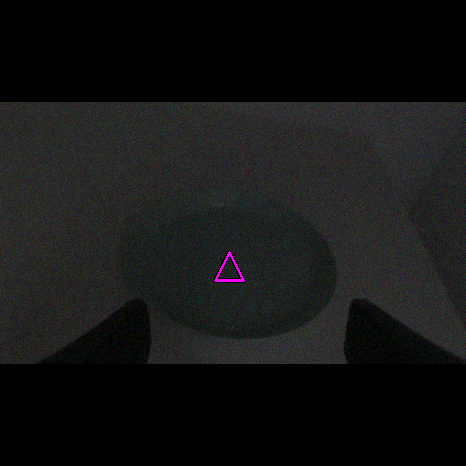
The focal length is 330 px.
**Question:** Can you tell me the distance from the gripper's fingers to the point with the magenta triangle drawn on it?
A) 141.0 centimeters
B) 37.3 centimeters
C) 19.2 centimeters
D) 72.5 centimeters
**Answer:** C

